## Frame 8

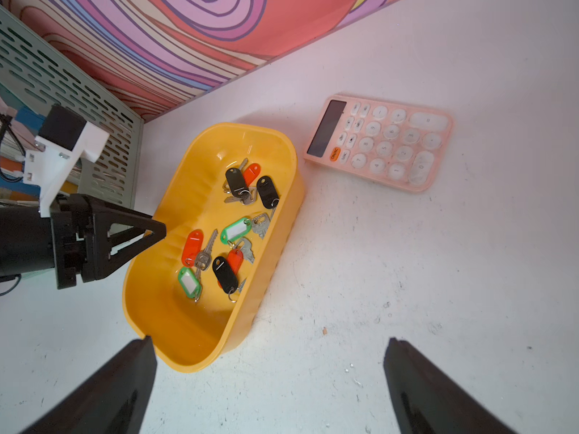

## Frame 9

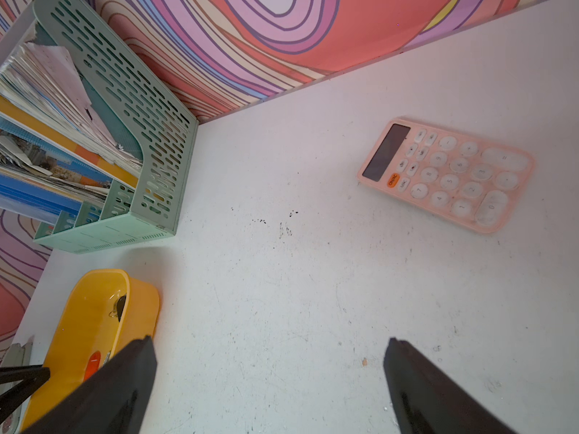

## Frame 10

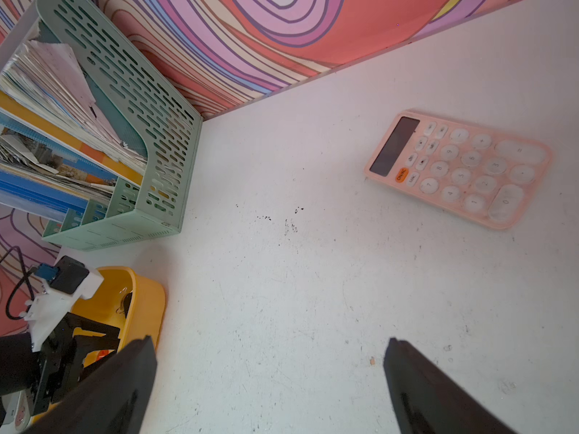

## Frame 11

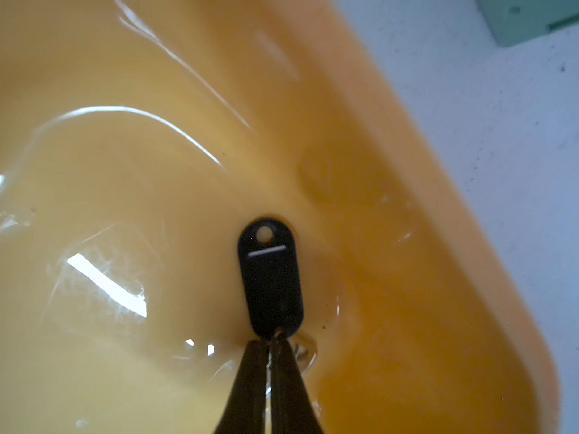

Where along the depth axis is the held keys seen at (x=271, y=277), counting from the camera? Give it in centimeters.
9.7 centimetres

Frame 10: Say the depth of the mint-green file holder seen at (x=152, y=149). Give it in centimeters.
40.1 centimetres

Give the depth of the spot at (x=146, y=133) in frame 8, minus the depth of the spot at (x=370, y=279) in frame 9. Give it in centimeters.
21.1 centimetres

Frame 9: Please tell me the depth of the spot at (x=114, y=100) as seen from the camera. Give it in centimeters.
35.9 centimetres

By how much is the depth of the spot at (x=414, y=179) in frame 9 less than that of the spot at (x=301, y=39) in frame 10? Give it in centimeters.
12.1 centimetres

